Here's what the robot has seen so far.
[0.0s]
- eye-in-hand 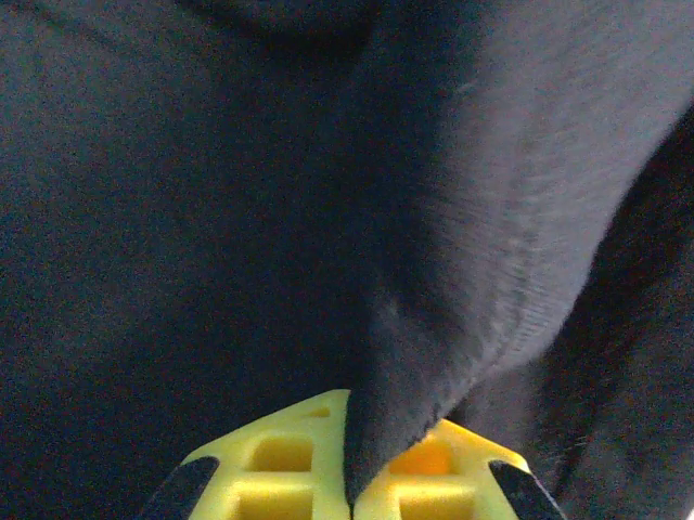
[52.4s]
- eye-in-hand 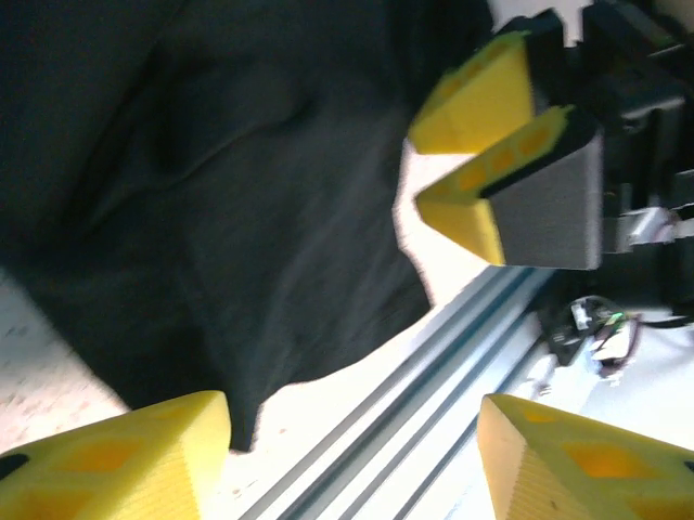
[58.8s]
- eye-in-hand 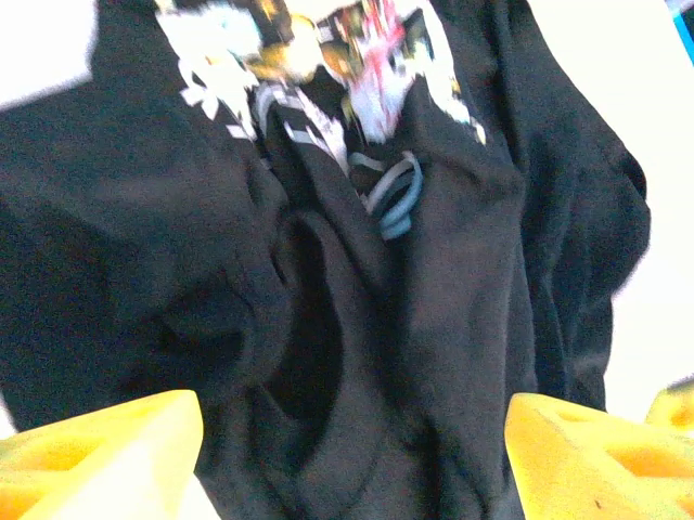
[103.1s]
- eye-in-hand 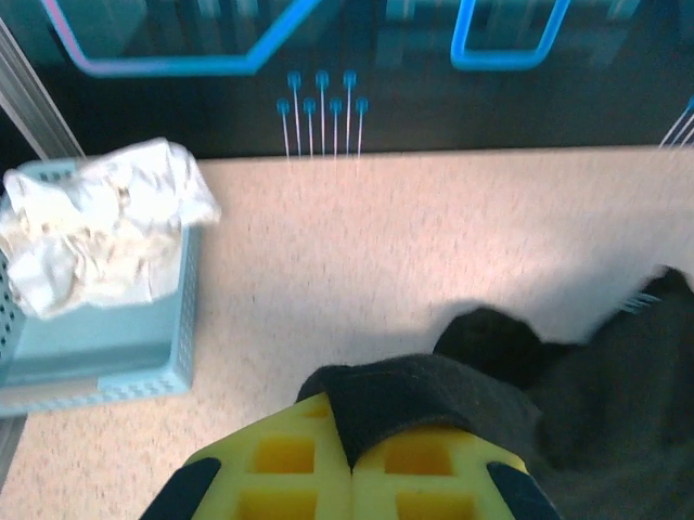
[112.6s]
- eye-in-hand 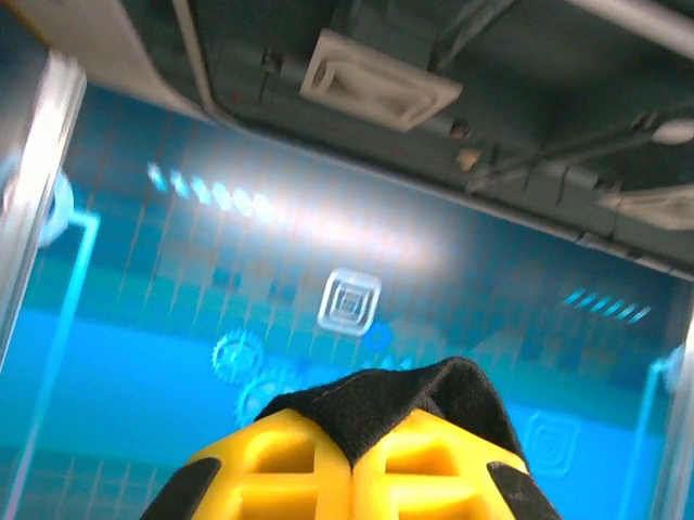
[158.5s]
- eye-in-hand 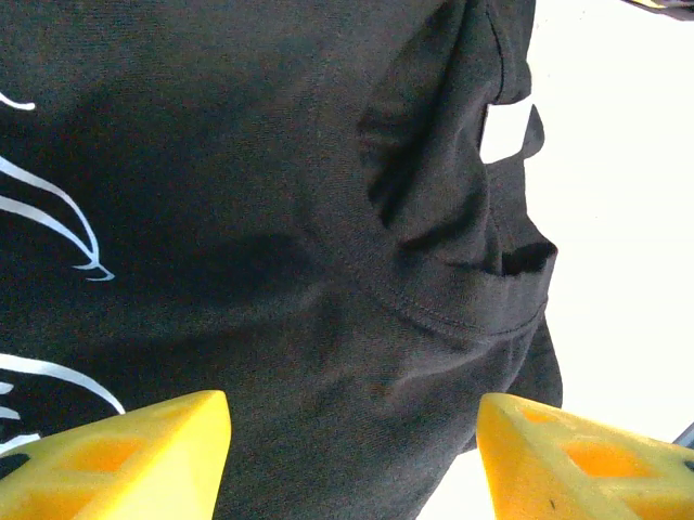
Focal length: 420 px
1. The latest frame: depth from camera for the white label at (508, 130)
about 23 cm
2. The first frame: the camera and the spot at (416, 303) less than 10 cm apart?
yes
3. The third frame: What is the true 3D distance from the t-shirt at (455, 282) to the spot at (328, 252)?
about 6 cm
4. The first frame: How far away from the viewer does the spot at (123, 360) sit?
about 13 cm
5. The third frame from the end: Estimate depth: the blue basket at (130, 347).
about 46 cm
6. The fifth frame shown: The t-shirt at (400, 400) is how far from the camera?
about 8 cm
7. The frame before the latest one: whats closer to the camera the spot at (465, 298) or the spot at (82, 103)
the spot at (82, 103)
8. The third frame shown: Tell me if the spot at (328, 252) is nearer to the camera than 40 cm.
yes
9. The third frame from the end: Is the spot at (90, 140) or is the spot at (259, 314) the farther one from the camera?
the spot at (90, 140)
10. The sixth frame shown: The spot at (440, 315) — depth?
about 19 cm
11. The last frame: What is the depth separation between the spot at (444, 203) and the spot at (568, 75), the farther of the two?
about 7 cm
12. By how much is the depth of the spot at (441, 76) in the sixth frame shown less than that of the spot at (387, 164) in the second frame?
4 cm
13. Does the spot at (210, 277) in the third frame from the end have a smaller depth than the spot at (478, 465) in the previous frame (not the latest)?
no
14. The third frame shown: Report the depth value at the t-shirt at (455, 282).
about 19 cm
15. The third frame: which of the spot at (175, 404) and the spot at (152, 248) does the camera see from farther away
the spot at (152, 248)
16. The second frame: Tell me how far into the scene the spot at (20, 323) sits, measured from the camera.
about 15 cm
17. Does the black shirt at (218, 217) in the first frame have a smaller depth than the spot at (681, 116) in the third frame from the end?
yes
